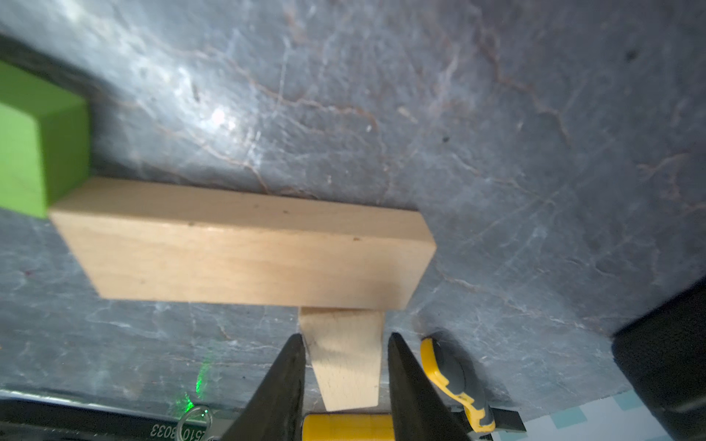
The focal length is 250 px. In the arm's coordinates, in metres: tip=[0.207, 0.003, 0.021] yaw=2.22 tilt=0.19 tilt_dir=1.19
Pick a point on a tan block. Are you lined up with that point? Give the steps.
Tan block: pixel (244, 251)
Spot straight below the gripper: (348, 349)
Error right in the image ≈ -0.026 m
Error up in the image ≈ 0.053 m
Image right, in the arm's axes = (cos(yaw), sin(yaw)) = (cos(2.22), sin(2.22)) = (-0.605, 0.797)
Image up, in the arm's axes = (-sin(yaw), cos(yaw)) = (-0.797, -0.605)
Move = error right × image right + error up × image up = -0.026 × (-0.605, 0.797) + 0.053 × (-0.797, -0.605) = (-0.027, -0.053) m
Target = tip + move = (0.207, 0.003) + (-0.027, -0.053) = (0.180, -0.050) m
Length of the move = √((-0.027)² + (-0.053)²) = 0.059 m
Lined up (within 0.02 m)? 0.059 ≥ 0.02, so no
